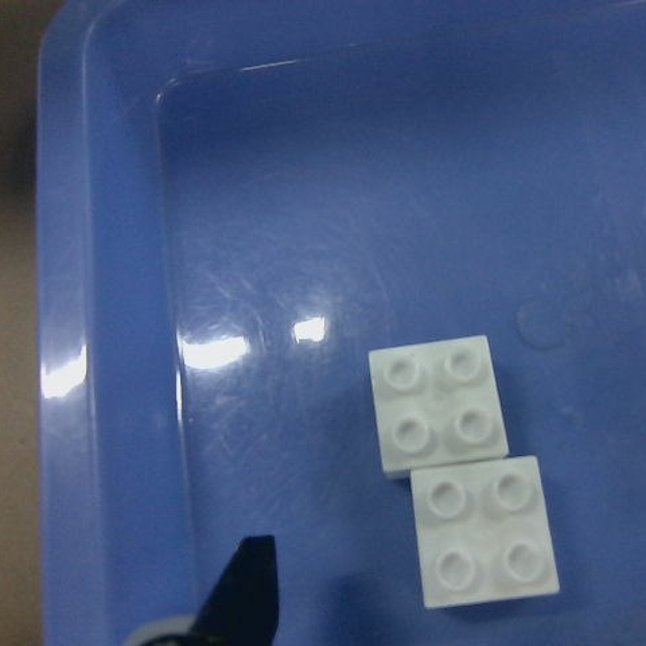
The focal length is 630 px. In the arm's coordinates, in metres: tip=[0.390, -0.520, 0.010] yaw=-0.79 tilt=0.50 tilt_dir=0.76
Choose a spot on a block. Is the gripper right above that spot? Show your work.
Block: pixel (436, 403)
Spot straight below the gripper: (463, 548)
Offset right in the picture ~ -0.007 m
Offset up in the picture ~ 0.035 m
Picture right, in the arm's axes = (cos(yaw), sin(yaw)) = (cos(-0.79), sin(-0.79)) = (0.704, -0.710)
Picture up, in the arm's axes = (-sin(yaw), cos(yaw)) = (0.710, 0.704)
Move = offset right * picture right + offset up * picture up = -0.007 * (0.704, -0.710) + 0.035 * (0.710, 0.704) = (0.020, 0.030) m
Goal = tip + move = (0.390, -0.520) + (0.020, 0.030) = (0.410, -0.490) m
Length of the move = sqrt(0.020**2 + 0.030**2) = 0.036 m
Lined up (within 0.02 m)? 0.036 >= 0.02, so no
